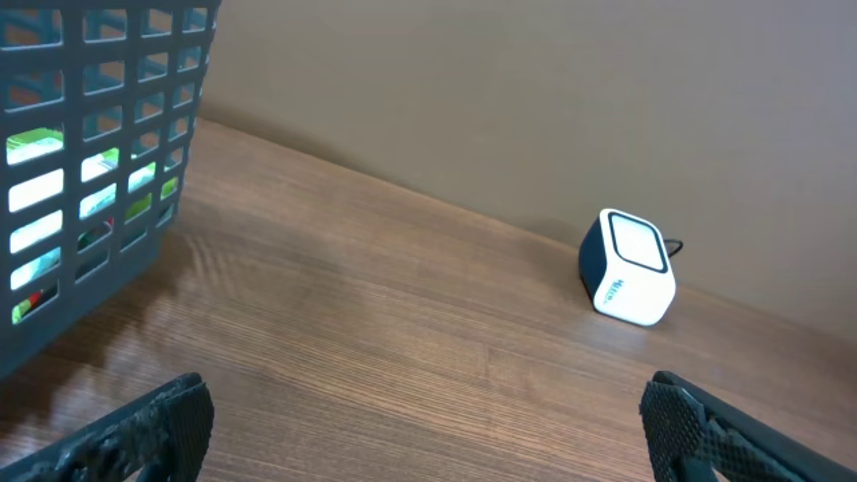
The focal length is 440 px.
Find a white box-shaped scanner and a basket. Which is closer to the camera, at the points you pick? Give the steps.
White box-shaped scanner: pixel (623, 260), depth: about 49.2 cm
Basket: pixel (105, 59), depth: about 19.0 cm
Depths: 19.0 < 49.2
Closer to the camera: basket
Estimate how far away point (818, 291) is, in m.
0.65
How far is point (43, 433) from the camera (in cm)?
21.7
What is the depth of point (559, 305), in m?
0.49
